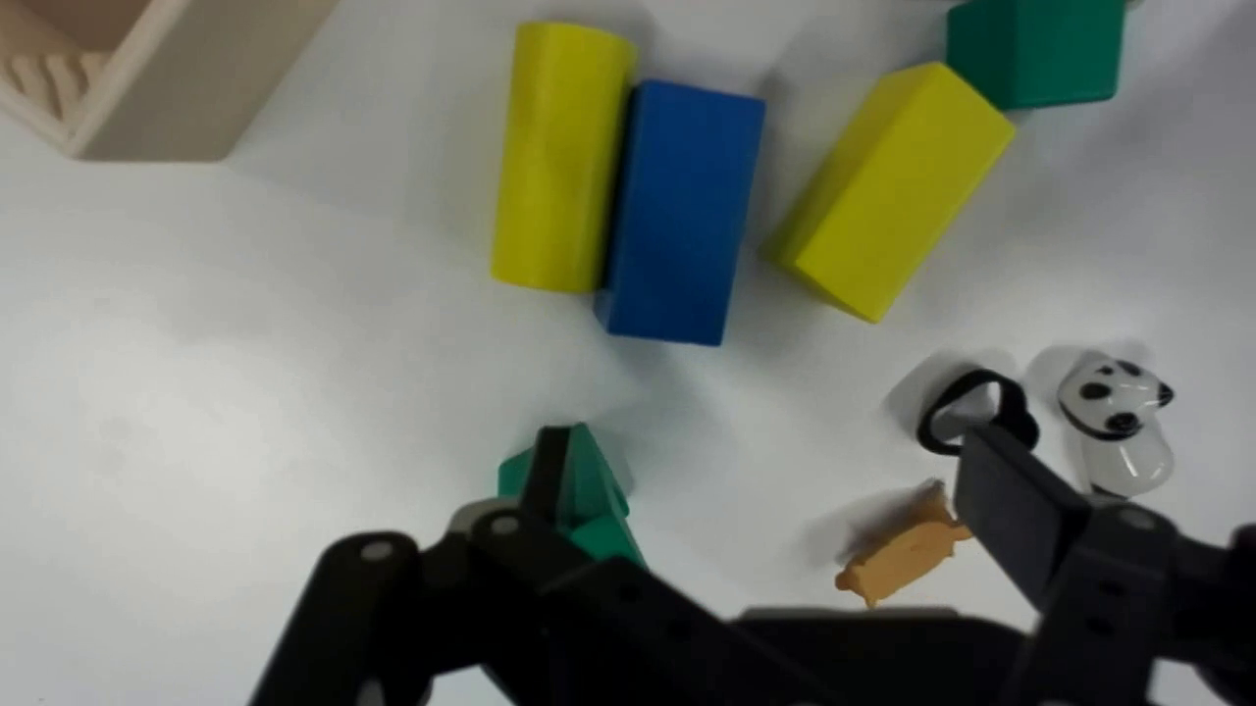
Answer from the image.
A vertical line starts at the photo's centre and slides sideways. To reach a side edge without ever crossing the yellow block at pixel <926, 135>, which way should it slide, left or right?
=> Left
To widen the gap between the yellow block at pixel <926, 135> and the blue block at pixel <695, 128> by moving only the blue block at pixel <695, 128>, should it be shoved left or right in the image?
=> Left
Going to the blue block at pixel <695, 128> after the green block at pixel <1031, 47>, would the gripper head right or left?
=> Left
